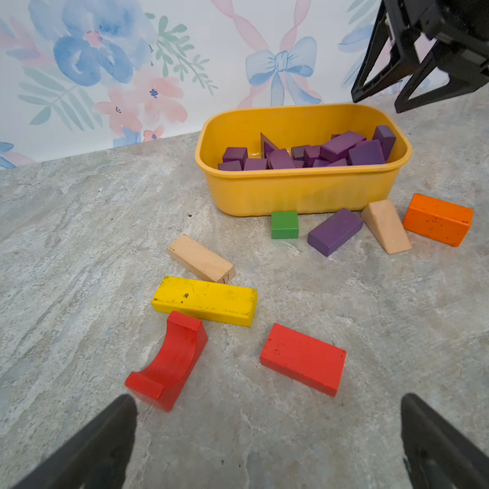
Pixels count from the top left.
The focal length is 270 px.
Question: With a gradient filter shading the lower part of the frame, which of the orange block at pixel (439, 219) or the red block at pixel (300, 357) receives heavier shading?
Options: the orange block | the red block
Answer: the red block

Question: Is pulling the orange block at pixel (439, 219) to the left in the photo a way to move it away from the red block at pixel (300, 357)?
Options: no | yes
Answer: no

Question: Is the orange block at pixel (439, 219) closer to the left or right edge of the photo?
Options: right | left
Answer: right

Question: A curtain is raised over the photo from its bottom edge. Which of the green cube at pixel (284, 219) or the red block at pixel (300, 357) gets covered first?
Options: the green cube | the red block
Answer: the red block

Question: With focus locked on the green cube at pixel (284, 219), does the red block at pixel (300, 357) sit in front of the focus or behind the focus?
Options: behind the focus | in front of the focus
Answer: in front of the focus

